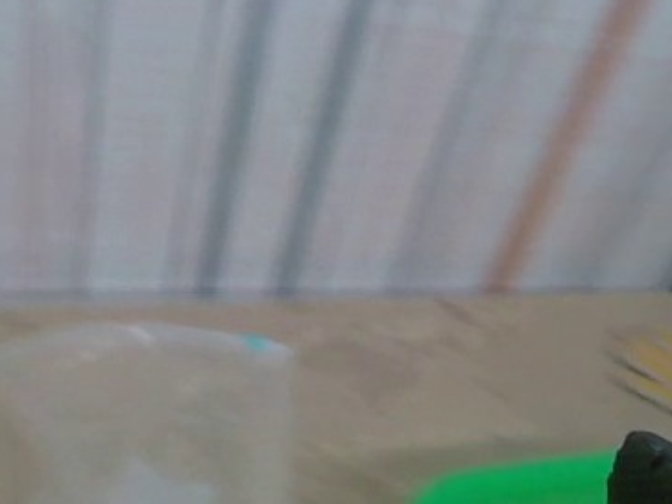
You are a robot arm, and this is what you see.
Does the zipper near 128,336 or pixel 558,360 sit farther from the camera?
pixel 558,360

What is the distance between the camera and pixel 224,331 in centimetres? Just the number.
67

Need depth of pixel 119,279 from the camera. In centimetres, please. Just the number.
69

Pixel 575,74 and pixel 569,218: which is further from the camera?
pixel 569,218

